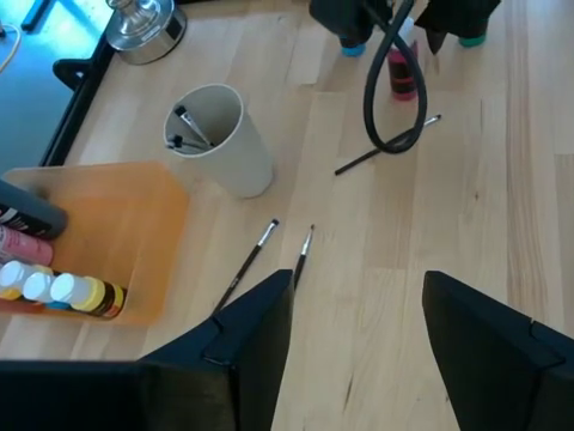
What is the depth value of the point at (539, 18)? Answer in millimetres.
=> 451 millimetres
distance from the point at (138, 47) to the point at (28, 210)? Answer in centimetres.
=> 29.9 centimetres
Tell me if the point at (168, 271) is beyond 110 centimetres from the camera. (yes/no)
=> No
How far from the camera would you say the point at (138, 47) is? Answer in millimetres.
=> 633 millimetres
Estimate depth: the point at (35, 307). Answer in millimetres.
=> 465 millimetres
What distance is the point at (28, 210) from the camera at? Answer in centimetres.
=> 51.3 centimetres
